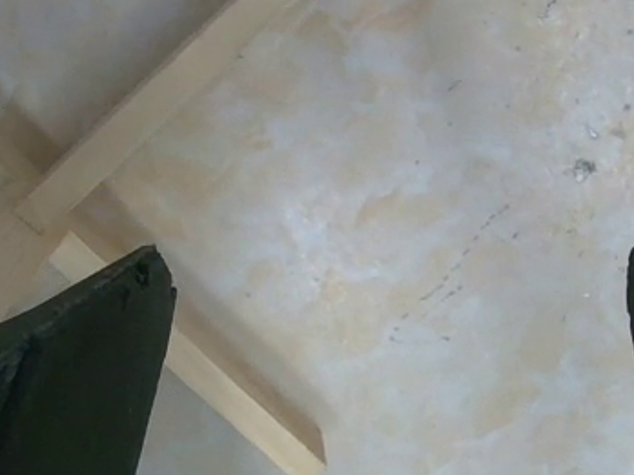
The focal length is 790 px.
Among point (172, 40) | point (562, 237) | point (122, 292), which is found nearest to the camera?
point (122, 292)

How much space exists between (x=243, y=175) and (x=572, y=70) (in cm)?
12.7

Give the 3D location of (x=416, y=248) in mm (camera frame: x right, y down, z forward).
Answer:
(38, 4, 297)

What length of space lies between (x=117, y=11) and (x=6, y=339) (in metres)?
0.184

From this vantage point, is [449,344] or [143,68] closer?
[143,68]

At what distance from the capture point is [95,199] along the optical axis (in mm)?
282

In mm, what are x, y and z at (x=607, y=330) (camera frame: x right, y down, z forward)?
(118, 38, 314)

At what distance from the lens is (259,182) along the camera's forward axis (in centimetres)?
28.5

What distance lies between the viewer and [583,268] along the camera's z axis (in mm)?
305

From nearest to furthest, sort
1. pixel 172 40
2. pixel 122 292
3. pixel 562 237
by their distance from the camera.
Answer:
pixel 122 292
pixel 172 40
pixel 562 237

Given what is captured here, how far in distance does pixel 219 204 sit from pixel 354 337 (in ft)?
0.238

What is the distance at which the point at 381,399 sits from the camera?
31.4 centimetres

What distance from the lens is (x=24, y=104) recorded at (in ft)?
0.886

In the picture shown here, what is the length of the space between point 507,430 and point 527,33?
16.0cm

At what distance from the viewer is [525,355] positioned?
1.031ft

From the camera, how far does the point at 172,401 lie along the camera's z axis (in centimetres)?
30.7

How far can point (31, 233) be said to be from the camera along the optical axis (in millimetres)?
257

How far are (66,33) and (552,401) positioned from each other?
0.232m

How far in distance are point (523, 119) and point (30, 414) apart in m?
0.227

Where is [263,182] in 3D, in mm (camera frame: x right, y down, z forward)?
(-19, -20, 285)

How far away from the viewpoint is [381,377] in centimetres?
31.1

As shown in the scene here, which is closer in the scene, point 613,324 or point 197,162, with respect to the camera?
point 197,162

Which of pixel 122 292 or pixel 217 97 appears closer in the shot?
pixel 122 292
